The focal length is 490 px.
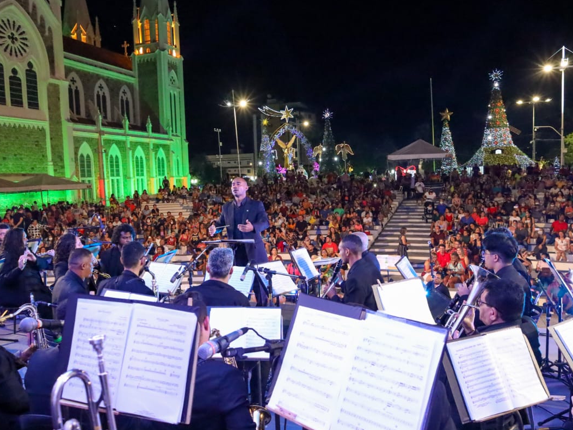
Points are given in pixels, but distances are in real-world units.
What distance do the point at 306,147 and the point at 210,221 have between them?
25924 mm

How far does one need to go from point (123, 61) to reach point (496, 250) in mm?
41051

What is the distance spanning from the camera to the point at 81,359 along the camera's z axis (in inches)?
96.5

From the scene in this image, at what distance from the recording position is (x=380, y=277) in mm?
4970

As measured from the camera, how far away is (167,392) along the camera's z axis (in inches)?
88.0

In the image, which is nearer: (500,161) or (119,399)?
(119,399)

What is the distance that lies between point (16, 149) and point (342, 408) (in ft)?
96.1

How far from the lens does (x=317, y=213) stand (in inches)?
652

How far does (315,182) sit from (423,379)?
22896 millimetres

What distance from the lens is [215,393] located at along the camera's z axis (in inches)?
95.8

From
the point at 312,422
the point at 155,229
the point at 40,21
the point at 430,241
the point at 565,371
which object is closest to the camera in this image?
the point at 312,422

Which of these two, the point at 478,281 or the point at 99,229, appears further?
the point at 99,229

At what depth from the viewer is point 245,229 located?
6004 mm

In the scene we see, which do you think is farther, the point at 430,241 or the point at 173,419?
the point at 430,241

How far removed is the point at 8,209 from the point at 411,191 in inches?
695

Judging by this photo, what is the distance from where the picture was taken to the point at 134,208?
20.9 m

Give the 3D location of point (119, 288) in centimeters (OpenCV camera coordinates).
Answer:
(-153, 68, 444)

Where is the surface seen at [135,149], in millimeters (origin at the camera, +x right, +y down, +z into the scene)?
(-11424, -4912, 36473)

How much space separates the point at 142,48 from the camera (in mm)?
39554

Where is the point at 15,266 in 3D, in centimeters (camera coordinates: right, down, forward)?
(-366, 69, 649)

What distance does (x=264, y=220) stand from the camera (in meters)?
6.49

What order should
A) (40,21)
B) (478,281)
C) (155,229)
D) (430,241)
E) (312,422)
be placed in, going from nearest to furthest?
(312,422), (478,281), (430,241), (155,229), (40,21)

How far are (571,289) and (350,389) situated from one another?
4.57m
